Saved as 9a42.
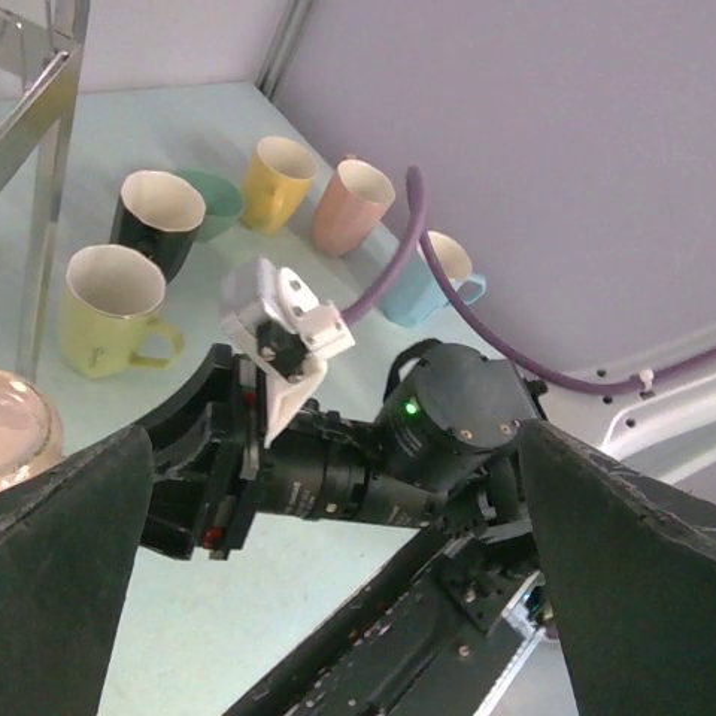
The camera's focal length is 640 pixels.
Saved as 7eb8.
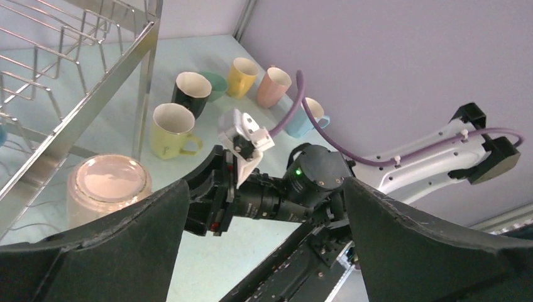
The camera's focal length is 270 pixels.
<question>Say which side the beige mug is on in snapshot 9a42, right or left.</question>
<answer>left</answer>
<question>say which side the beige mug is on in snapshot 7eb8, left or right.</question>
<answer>left</answer>
